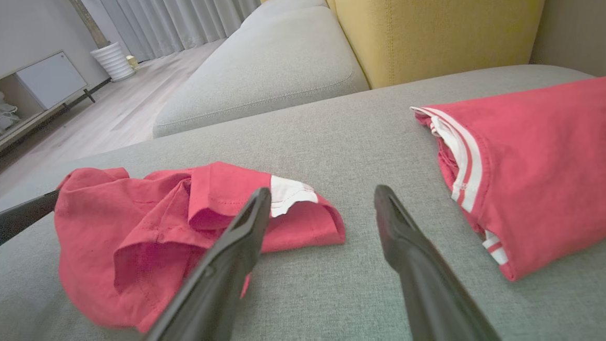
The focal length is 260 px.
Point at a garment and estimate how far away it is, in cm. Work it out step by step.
Location: (157, 226)
Edges: (60, 252), (344, 240)
Apparent size = √((344 - 60)² + (252 - 240)²) = 284 px
Physical size ≈ 20.9 cm
Depth = focal length × physical size / apparent size = 260 × 20.9 / 284 = 19.1 cm
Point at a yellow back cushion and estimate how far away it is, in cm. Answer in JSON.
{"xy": [434, 13], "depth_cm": 44.1}
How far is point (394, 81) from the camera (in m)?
0.537
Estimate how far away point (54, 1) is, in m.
2.473
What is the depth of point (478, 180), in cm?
18.1
